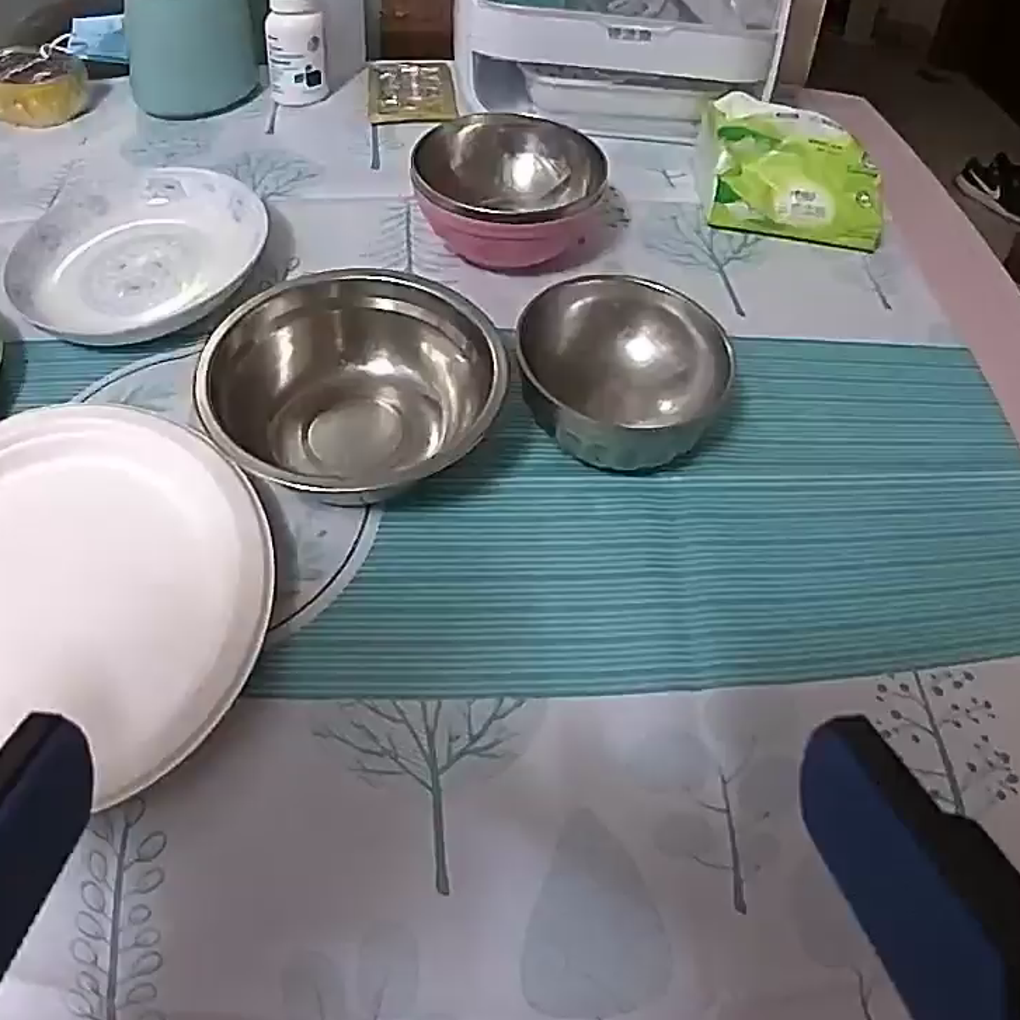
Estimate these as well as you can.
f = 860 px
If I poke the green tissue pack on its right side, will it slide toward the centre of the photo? yes
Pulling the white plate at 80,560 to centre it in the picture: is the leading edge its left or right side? right
